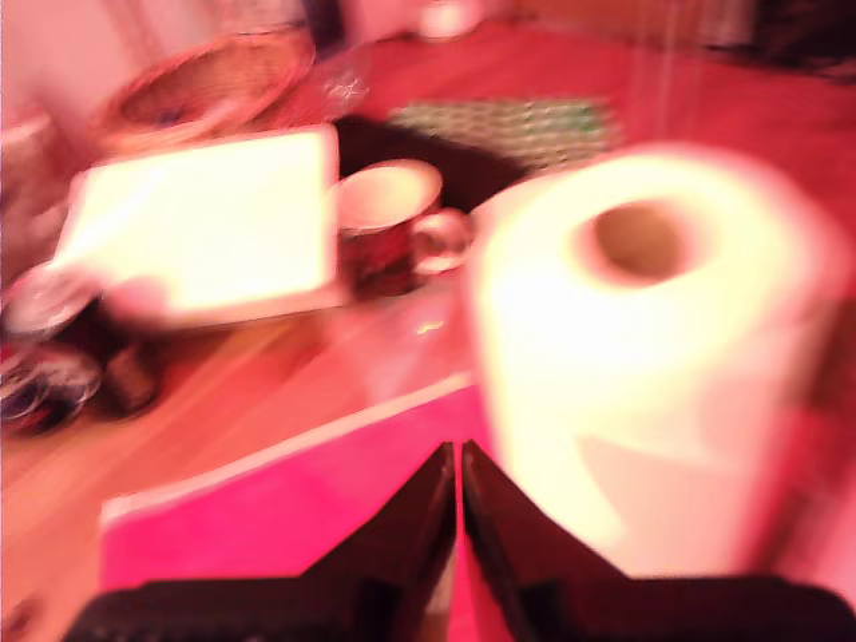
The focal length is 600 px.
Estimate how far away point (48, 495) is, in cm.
40.0
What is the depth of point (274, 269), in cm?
44.2
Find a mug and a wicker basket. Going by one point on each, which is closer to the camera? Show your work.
Mug: at (399, 241), depth ≈ 46.4 cm
Wicker basket: at (209, 92), depth ≈ 64.3 cm
Comparison: 46.4 < 64.3
Answer: mug
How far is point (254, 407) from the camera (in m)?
0.43
